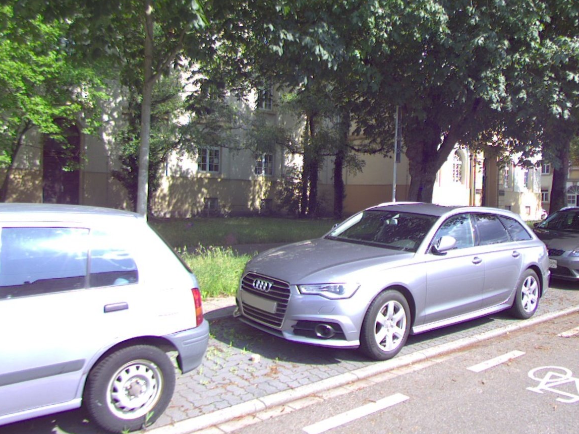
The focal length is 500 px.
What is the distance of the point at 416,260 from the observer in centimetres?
512

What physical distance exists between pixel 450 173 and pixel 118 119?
68.5 ft

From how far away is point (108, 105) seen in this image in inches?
1000

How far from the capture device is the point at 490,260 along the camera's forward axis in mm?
5953

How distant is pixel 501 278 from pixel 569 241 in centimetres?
388

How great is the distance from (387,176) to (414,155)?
20.8 metres

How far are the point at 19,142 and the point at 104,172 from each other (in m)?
6.33

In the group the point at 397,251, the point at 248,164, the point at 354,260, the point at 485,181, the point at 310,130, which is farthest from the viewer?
the point at 485,181

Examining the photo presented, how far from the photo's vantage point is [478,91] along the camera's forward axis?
8322 millimetres

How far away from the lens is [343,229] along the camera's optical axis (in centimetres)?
652

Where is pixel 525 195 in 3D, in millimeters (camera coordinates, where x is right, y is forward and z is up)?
(18944, 39558, 1629)

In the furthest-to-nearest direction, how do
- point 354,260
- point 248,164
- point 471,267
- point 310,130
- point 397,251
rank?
point 248,164 → point 310,130 → point 471,267 → point 397,251 → point 354,260

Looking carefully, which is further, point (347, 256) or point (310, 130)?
point (310, 130)

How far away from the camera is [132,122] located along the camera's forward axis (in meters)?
22.4

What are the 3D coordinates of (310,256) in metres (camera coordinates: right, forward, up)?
(0.22, 5.07, -0.38)

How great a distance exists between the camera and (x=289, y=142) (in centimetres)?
2770

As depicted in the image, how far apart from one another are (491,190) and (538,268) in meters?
32.3

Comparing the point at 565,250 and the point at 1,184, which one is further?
the point at 1,184

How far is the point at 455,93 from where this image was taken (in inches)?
374

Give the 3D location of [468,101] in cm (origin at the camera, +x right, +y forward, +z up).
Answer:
(366, 1004, 228)

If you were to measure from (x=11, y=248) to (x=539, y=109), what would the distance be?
7853 millimetres

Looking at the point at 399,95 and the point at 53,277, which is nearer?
the point at 53,277

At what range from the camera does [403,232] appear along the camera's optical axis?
7.02m
